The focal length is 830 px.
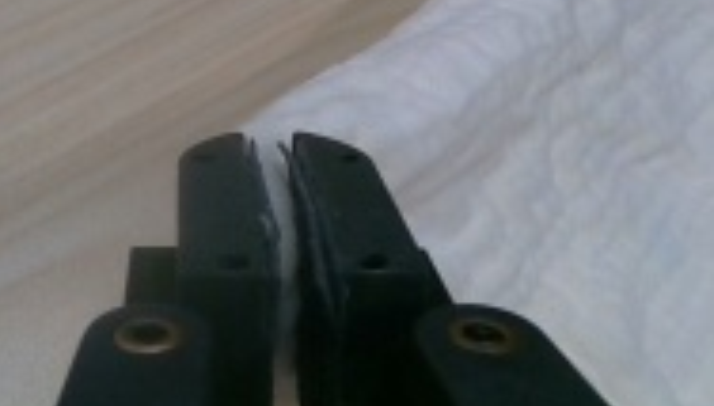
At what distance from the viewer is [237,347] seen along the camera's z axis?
0.079 metres

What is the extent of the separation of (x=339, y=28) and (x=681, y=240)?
0.094 meters

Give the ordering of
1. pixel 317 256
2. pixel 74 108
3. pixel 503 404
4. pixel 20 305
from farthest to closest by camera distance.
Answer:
1. pixel 74 108
2. pixel 20 305
3. pixel 317 256
4. pixel 503 404

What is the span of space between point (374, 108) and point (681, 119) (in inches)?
4.28

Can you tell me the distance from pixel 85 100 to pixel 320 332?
3.67 inches

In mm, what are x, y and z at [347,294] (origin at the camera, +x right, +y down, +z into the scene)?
(-1, 8, 79)

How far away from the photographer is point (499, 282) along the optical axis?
179 mm

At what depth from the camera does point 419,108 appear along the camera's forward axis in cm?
16.8

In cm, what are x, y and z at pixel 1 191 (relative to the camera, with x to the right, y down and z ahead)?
(-6.3, -0.2, 13.7)

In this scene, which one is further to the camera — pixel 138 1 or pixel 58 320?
pixel 138 1

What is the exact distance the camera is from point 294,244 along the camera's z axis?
0.320 feet

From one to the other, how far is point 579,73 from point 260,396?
6.26 inches

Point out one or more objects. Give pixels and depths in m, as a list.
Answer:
- cloth (696,134): 0.235 m

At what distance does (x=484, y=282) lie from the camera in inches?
6.96

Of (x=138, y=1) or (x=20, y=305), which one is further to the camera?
(x=138, y=1)

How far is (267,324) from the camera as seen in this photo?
80 millimetres

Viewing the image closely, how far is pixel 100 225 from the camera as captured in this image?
143mm

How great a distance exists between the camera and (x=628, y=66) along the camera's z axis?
0.233 metres
